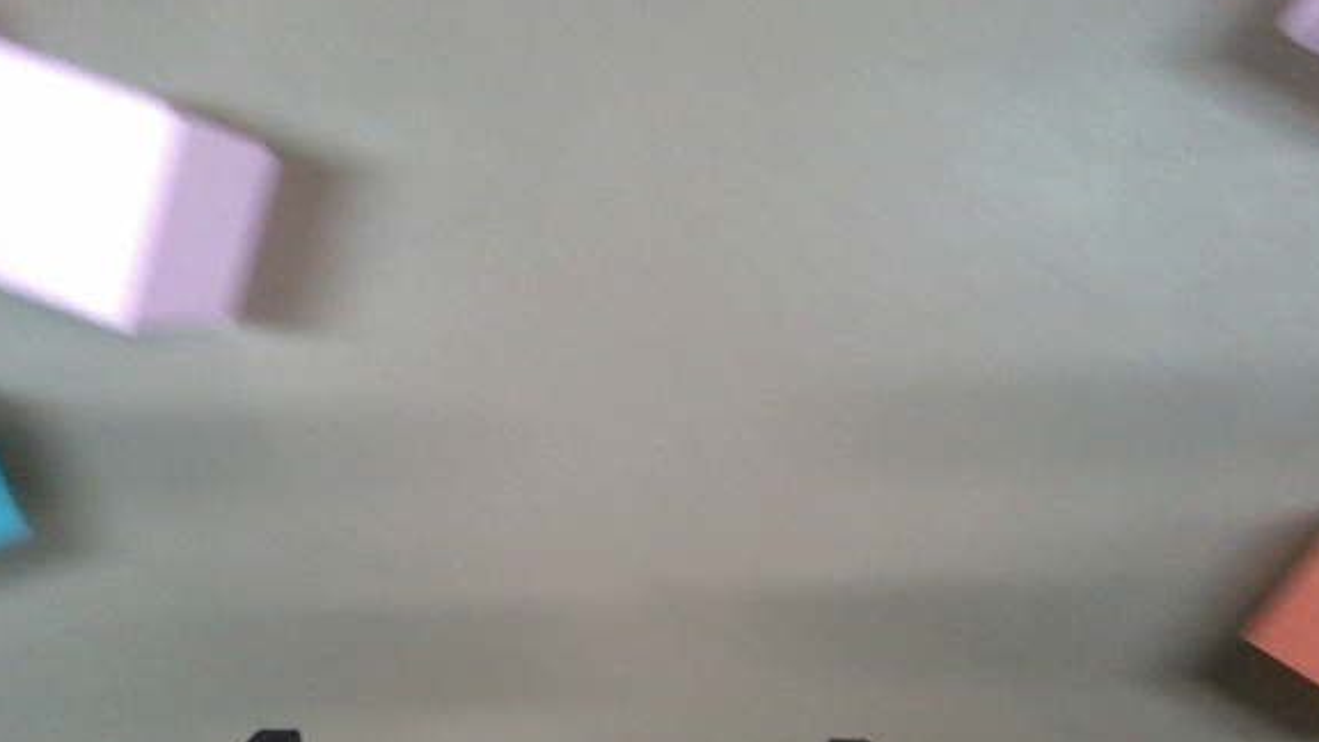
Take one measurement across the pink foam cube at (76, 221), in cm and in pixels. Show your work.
Physical span ~ 6.2 cm
Opposite edges: (47, 302), (125, 87)
Apparent span = sqrt((125 - 47)**2 + (302 - 87)**2) = 229 px
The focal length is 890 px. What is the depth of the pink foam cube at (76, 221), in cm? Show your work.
Distance = focal length * physical span / apparent span = 890 * 6.2 / 229 = 24.1 cm
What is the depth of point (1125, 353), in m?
0.29
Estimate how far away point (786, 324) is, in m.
0.29
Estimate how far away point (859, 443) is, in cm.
29.6
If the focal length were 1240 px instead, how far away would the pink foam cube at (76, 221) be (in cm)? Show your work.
Distance = focal length * physical span / apparent span = 1240 * 6.2 / 229 = 33.6 cm
